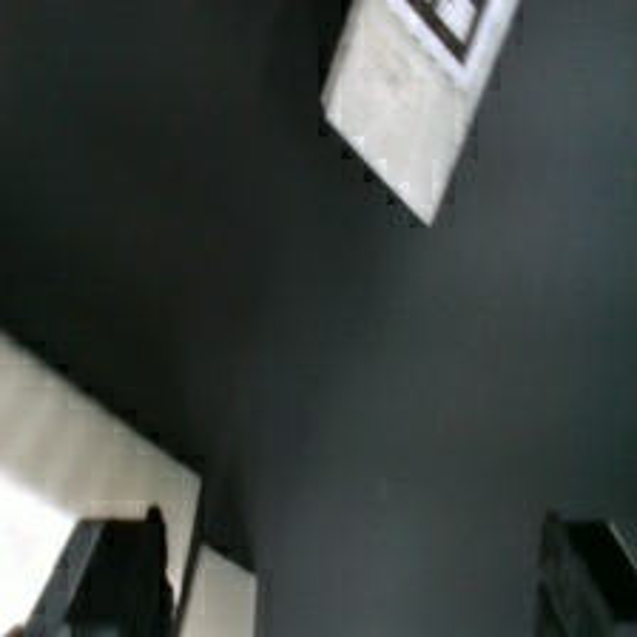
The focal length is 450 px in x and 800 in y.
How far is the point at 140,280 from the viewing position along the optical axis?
13.9 centimetres

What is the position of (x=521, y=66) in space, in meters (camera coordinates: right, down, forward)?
(0.060, -0.042, 0.136)

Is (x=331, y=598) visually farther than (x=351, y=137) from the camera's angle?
Yes

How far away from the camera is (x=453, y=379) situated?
0.507 ft

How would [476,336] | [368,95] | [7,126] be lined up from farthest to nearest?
[476,336], [7,126], [368,95]

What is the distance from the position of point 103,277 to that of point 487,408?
0.129 m

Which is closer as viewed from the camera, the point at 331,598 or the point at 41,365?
the point at 41,365

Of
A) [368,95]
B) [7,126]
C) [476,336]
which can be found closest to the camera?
[368,95]

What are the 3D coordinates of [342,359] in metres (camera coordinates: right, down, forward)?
(0.007, 0.009, 0.150)

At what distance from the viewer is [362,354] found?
150 mm

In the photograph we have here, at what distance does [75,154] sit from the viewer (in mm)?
130

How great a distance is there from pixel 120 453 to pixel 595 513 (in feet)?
0.555

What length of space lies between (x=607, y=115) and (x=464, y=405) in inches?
2.67

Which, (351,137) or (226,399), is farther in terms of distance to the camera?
(226,399)

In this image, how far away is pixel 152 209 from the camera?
135mm

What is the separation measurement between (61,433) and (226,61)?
0.263ft

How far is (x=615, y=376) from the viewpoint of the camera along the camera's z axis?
0.520ft

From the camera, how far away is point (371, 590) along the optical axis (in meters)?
0.168

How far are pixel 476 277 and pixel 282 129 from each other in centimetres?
6.8

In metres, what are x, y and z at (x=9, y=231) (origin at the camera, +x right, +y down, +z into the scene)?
(-0.092, -0.014, 0.133)

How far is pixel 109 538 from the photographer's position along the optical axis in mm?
77

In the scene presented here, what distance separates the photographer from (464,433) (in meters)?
0.159

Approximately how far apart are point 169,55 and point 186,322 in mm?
45
